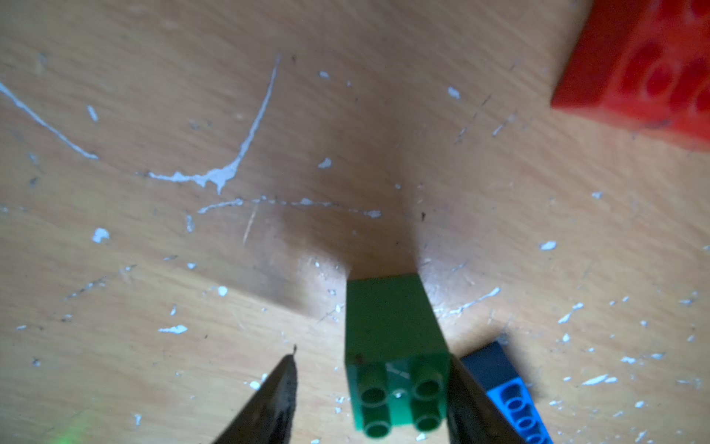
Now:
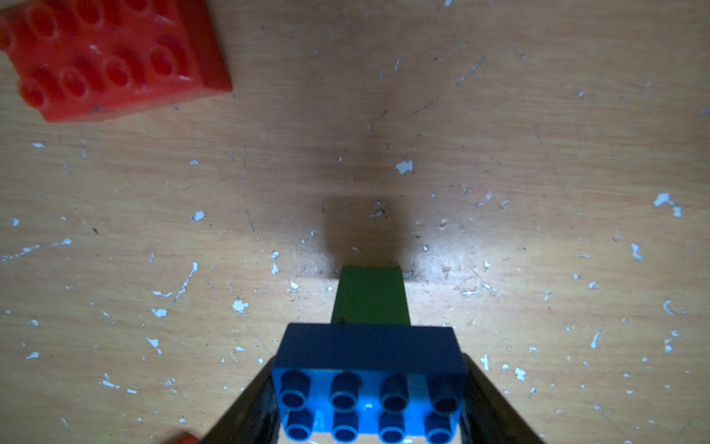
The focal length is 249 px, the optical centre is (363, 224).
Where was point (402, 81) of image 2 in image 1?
out of view
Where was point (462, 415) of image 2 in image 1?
on the gripper
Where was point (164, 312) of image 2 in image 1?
hidden
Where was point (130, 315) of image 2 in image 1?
hidden
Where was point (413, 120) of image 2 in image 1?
out of view
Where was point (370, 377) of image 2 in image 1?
moved
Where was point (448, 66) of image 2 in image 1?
out of view
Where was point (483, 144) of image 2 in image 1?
out of view
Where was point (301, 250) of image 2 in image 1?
[602, 310]
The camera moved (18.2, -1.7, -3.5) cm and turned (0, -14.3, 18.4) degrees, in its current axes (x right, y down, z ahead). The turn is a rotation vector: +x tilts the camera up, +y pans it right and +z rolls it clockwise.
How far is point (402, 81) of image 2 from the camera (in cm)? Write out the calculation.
In image 1: out of view, so can't triangulate
Depth by eye ≈ 9.5 cm
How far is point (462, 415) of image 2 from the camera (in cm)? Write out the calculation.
In image 1: it moves with the camera, so can't triangulate
Depth by eye ≈ 8.4 cm
